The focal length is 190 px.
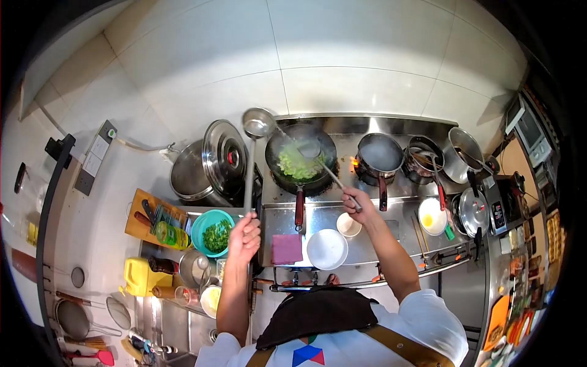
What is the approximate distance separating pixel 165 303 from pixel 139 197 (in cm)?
64.7

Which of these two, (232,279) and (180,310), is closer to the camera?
(232,279)

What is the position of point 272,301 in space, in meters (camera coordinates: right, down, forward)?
(-0.111, 1.014, 1.405)

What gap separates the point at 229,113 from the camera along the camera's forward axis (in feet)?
3.171

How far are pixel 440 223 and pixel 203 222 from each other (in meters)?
1.162

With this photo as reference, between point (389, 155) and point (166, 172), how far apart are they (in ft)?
4.250

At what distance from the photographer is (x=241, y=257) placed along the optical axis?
0.435m

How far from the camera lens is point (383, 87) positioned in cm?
67.5

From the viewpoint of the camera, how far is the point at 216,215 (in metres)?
0.842

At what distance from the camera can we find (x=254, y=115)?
73.4cm

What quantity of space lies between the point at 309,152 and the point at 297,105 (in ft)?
0.877

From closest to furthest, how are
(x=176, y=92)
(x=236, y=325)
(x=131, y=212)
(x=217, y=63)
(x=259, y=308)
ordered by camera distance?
(x=236, y=325) < (x=131, y=212) < (x=217, y=63) < (x=176, y=92) < (x=259, y=308)

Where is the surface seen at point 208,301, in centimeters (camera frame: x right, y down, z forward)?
(-34.9, 53.0, 68.0)

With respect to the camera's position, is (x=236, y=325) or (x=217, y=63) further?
(x=217, y=63)

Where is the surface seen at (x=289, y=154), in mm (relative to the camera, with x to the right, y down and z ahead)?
(21, -152, 936)

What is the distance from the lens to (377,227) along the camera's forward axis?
468 millimetres

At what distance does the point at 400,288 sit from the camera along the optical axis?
0.370m

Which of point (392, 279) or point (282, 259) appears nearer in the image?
point (392, 279)

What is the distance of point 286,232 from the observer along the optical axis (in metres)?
0.879

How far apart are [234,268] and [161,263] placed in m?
0.515

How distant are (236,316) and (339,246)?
560 millimetres

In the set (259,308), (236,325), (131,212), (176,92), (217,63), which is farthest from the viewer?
(259,308)

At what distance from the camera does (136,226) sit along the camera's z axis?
0.640 meters
